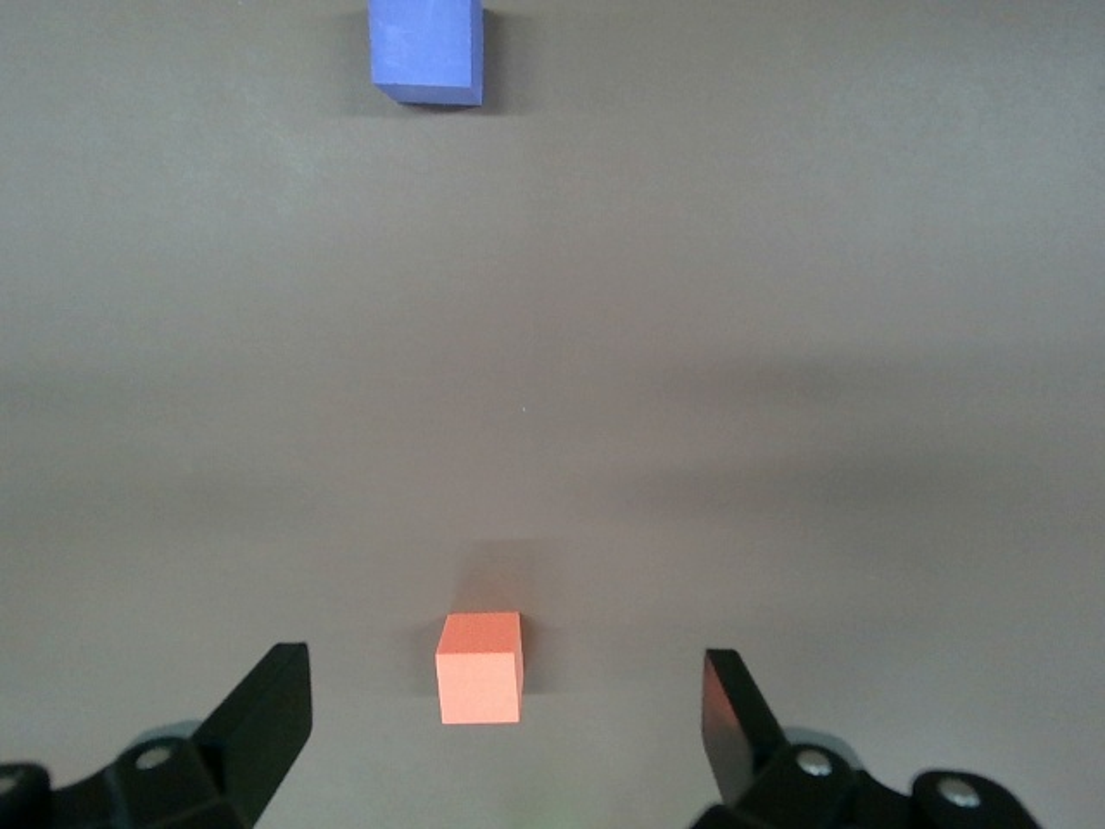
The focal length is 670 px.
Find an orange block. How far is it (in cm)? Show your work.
Location: (480, 667)
Opposite edges: (479, 613), (479, 724)
Apparent size = 724 - 613 = 111 px
True size: about 8.4 cm
Distance from the camera = focal length * true size / apparent size = 670 * 8.4 / 111 = 50.7 cm
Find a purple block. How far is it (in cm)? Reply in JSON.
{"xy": [427, 49], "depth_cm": 39.2}
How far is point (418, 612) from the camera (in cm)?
56.3
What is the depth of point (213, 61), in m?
0.449
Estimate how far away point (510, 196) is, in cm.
47.3
